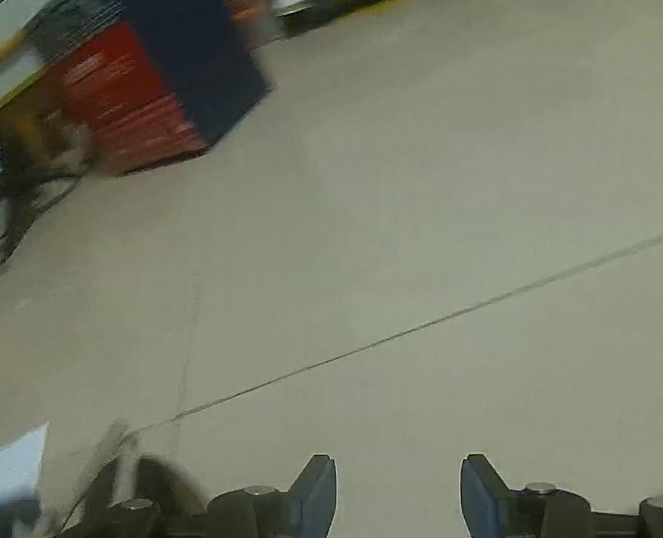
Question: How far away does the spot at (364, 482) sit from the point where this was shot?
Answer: Approx. 250 millimetres.

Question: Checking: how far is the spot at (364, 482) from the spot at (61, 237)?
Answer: Approx. 660 millimetres.

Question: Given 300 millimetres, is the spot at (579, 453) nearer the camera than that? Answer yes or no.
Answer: Yes.

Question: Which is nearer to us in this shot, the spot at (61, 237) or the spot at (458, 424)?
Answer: The spot at (458, 424).

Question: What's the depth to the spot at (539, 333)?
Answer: Approx. 272 millimetres.

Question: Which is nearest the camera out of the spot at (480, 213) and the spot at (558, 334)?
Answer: The spot at (558, 334).

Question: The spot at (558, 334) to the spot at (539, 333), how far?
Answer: Approx. 10 millimetres.

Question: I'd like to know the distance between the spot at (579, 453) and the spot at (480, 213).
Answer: Approx. 195 millimetres.

